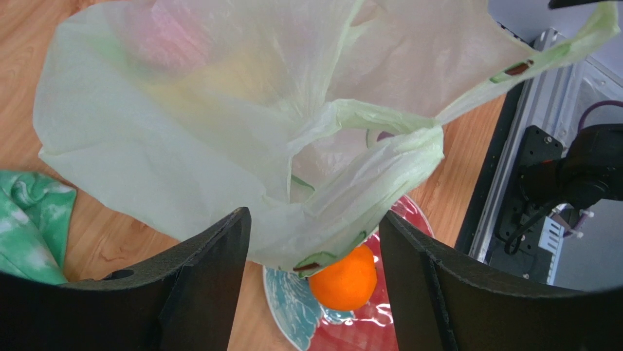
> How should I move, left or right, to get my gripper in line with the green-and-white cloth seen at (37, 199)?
Left.
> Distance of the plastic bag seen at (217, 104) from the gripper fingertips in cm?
Approx. 20.1 cm.
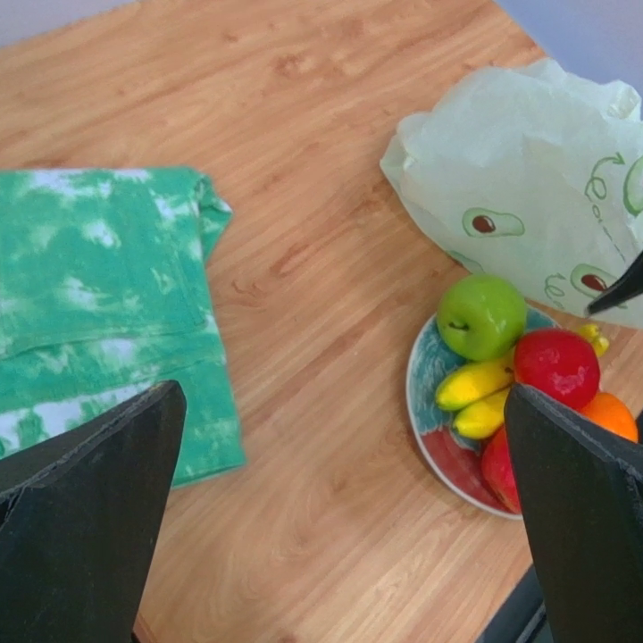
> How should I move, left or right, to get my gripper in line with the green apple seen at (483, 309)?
Right.
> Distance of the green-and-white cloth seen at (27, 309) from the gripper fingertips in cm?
Approx. 38.9 cm.
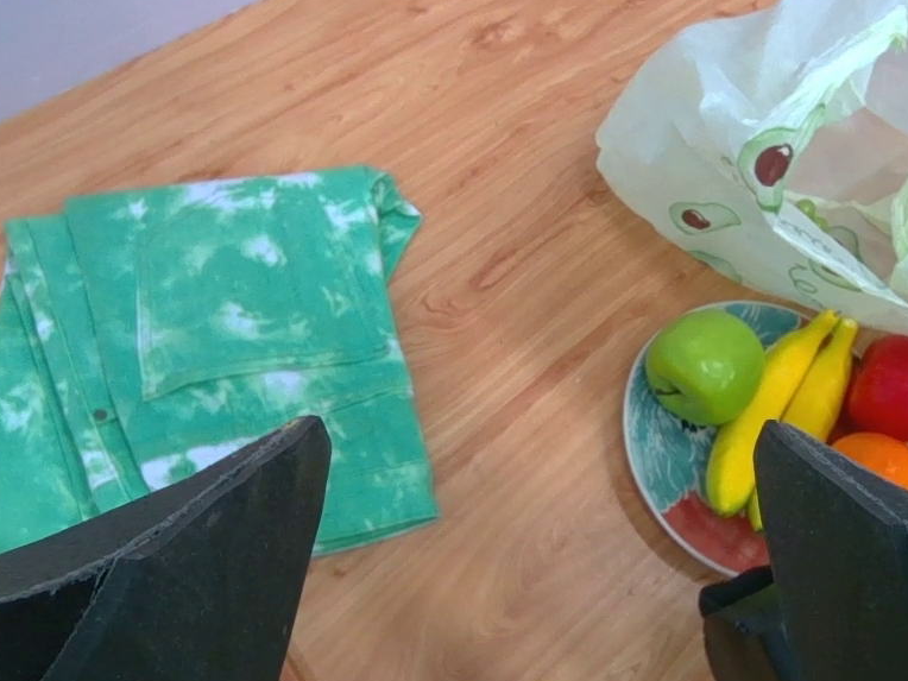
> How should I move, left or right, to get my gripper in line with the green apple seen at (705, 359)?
Right.
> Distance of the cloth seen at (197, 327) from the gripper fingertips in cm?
Approx. 44.1 cm.
